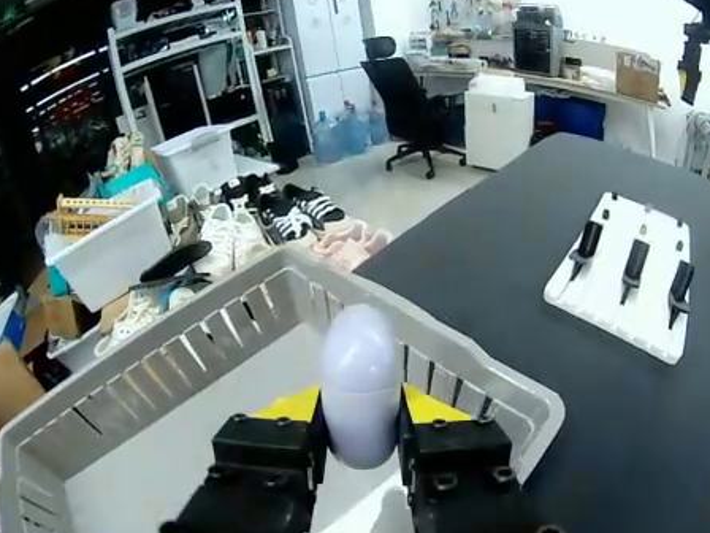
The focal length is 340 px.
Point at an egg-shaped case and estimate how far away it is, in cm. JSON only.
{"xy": [362, 387], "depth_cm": 8.3}
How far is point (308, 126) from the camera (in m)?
3.12
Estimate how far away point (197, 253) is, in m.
0.70
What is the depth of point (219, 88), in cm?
277.0
